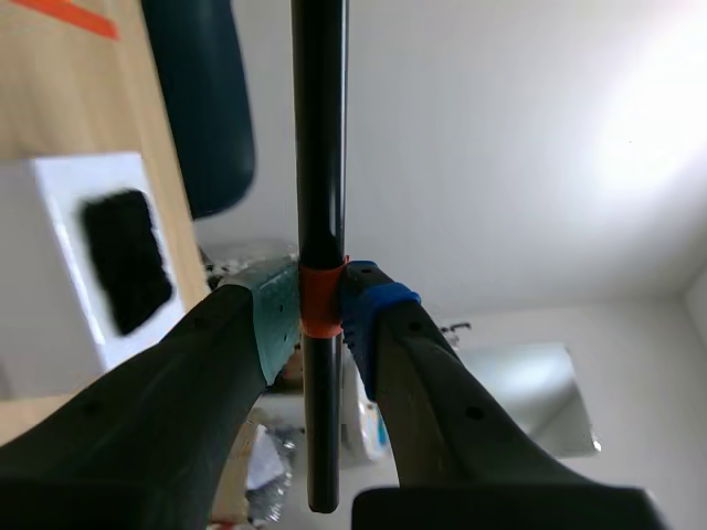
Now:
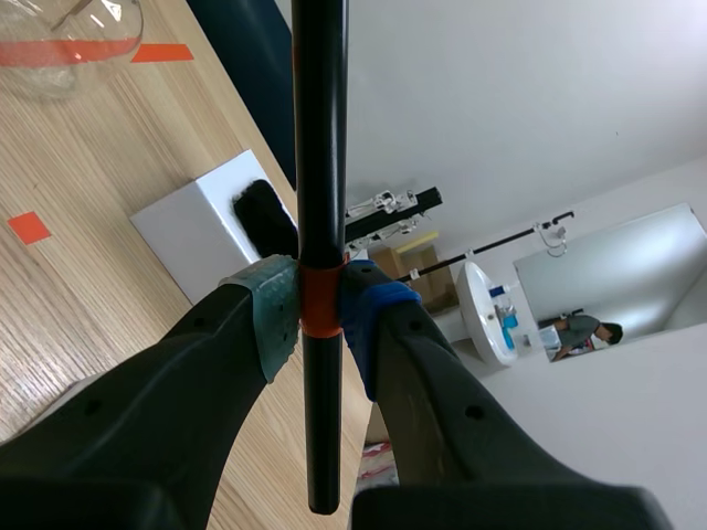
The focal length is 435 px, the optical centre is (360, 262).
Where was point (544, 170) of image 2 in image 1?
[451, 277]
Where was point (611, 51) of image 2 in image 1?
[531, 192]
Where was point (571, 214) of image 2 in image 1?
[467, 326]
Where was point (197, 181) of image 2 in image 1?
[38, 163]
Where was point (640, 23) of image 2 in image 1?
[557, 177]
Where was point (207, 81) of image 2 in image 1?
[126, 69]
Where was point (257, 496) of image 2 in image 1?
out of view
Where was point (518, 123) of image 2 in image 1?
[440, 227]
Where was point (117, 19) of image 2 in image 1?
out of view
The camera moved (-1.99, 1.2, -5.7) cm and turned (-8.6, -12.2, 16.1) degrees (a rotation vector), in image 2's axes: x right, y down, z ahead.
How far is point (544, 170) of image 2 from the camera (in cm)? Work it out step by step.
In image 1: (451, 277)
Lens distortion: small
Corrected for the turn = (451, 277) rotated by (8.6, 12.2, -16.1) degrees = (545, 169)
Parallax in x = 545 - 544 = 1 px, too small to triangulate
Depth by eye: about 213.8 cm
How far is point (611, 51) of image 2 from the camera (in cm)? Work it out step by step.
In image 1: (531, 192)
Lens distortion: small
Corrected for the turn = (531, 192) rotated by (8.6, 12.2, -16.1) degrees = (618, 44)
Parallax in x = 618 - 611 = 7 px, too small to triangulate
Depth by eye: about 155.3 cm
